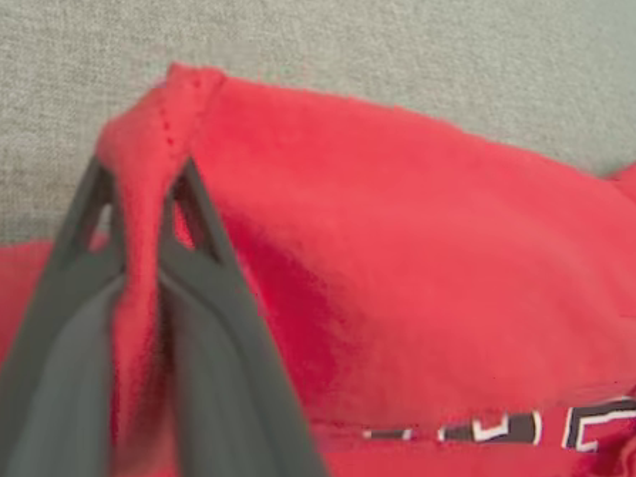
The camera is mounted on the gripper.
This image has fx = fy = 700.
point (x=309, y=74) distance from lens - 22.4 cm
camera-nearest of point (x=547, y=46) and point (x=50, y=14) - Point (x=50, y=14)
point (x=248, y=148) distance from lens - 17.4 cm
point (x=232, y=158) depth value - 17.0 cm
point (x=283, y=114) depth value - 18.0 cm
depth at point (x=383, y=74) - 25.2 cm
